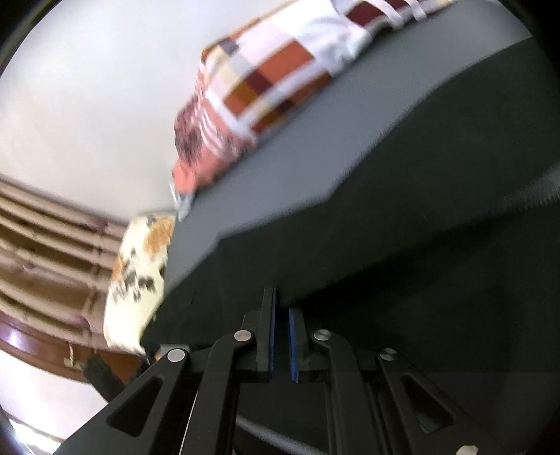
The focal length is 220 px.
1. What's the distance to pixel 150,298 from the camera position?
63.4 cm
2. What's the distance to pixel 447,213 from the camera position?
8.4 cm
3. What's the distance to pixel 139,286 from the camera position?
65.7 cm
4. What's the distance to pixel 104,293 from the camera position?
78.9 cm
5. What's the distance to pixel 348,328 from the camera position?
10.9 cm
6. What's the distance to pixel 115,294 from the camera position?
65.4 cm
